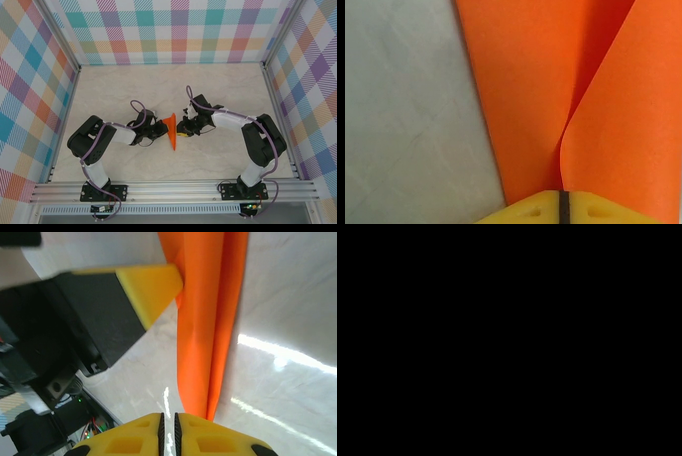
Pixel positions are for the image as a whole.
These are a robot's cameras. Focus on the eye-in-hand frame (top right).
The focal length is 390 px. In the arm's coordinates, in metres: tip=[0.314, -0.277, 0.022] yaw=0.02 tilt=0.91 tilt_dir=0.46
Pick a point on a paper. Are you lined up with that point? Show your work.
Paper: pixel (539, 26)
Going straight down, the gripper lands at: (550, 207)
Error right in the picture ≈ -0.009 m
Error up in the picture ≈ 0.045 m
Picture right, in the arm's axes = (cos(yaw), sin(yaw)) = (cos(0.02), sin(0.02)) = (1.000, 0.020)
Picture up, in the arm's axes = (-sin(yaw), cos(yaw)) = (-0.020, 1.000)
Move = error right × picture right + error up × picture up = -0.009 × (1.000, 0.020) + 0.045 × (-0.020, 1.000) = (-0.010, 0.045) m
Target = tip + move = (0.314, -0.277) + (-0.010, 0.045) = (0.304, -0.232) m
Distance to move = √((-0.010)² + 0.045²) = 0.046 m
Lined up (within 0.02 m)? 0.046 ≥ 0.02, so no
